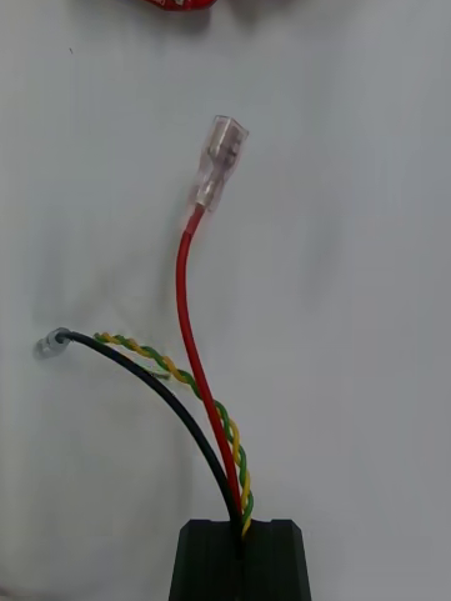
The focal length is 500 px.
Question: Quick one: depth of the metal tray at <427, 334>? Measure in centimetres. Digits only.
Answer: 13.6

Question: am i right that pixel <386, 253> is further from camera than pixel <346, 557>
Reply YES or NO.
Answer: NO.

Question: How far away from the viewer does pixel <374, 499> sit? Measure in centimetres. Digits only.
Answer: 14.9

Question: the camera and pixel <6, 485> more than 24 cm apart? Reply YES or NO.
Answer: NO.

